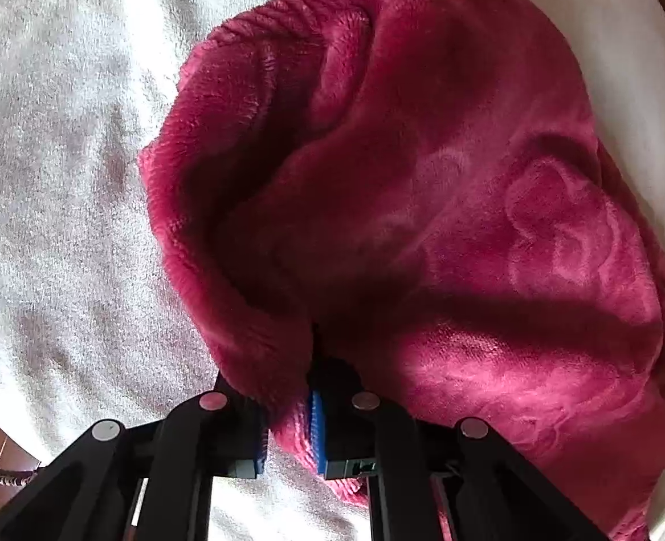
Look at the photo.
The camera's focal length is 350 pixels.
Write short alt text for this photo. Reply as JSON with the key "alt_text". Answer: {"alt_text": "A black two-fingered gripper pinching the edge of a piece of soft fabric that lies on a pale cloth surface"}
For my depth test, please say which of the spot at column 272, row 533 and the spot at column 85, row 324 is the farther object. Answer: The spot at column 272, row 533 is deeper.
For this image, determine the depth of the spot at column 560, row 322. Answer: 14.6cm.
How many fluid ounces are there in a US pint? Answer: There are 16 US fluid ounces in a US pint.
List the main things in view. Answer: plush fabric, pale cloth surface, black gripper jaws
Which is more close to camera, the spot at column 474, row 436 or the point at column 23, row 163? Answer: The spot at column 474, row 436 is closest.
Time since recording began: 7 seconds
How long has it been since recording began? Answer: 7 seconds
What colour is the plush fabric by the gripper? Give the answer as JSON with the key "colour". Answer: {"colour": "deep pink"}
